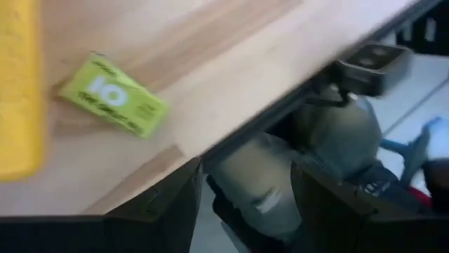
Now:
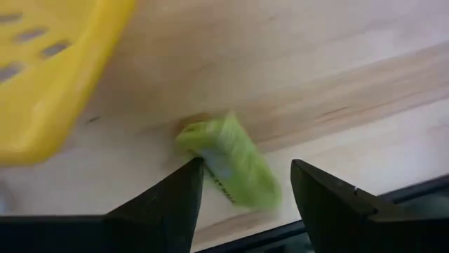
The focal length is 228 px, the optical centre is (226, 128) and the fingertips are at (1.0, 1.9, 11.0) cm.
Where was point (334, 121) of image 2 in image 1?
[191, 58]
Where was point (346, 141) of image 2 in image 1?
[209, 73]
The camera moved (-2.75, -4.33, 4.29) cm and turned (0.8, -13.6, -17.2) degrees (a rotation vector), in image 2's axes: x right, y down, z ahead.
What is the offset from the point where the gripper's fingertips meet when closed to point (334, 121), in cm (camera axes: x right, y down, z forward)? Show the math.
Match in image 1: (191, 58)
Lens distortion: small
With the camera's turn undone = (191, 58) rotated by (-0.8, 13.6, 17.2) degrees = (266, 62)
Shift in x = 266 − 334 = -68 px
Pixels from centre = 266 − 226 = 40 px
Depth = (focal length × move right − pixels from centre × move ahead) ÷ shift = (228 × (-2.75) − 40 × 4.29) ÷ (-68) = (-627 − 171.6) ÷ (-68) = -798.6 ÷ (-68) = 11.7 cm
Right of the camera = (x − centre x) × depth ÷ focal length = (334 − 226) × 11.7 ÷ 228 = 5.5 cm
Down from the camera = (y − centre y) × depth ÷ focal length = (121 − 128) × 11.7 ÷ 228 = -0.4 cm
From the fingertips = (right, down, depth) − fingertips = (5.5, -0.4, 11.7) − (1.0, 1.9, 11.0) = (4.5, -2.3, 0.7) cm
Between the fingers? no
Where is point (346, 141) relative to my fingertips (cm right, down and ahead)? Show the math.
Match in image 1: (209, 73)
Lens distortion: small
With the camera's turn undone = (209, 73) rotated by (-0.8, 13.6, 17.2) degrees = (280, 81)
Shift in x = 280 − 346 = -66 px
Pixels from centre = 280 − 226 = 54 px
Depth = (focal length × move right − pixels from centre × move ahead) ÷ shift = (228 × (-2.75) − 54 × 4.29) ÷ (-66) = (-627 − 231.66) ÷ (-66) = -858.66 ÷ (-66) = 13.0 cm
Right of the camera = (x − centre x) × depth ÷ focal length = (346 − 226) × 13.0 ÷ 228 = 6.8 cm
Down from the camera = (y − centre y) × depth ÷ focal length = (141 − 128) × 13.0 ÷ 228 = 0.7 cm
From the fingertips = (right, down, depth) − fingertips = (6.8, 0.7, 13.0) − (1.0, 1.9, 11.0) = (5.8, -1.2, 2.0) cm
Between the fingers? no
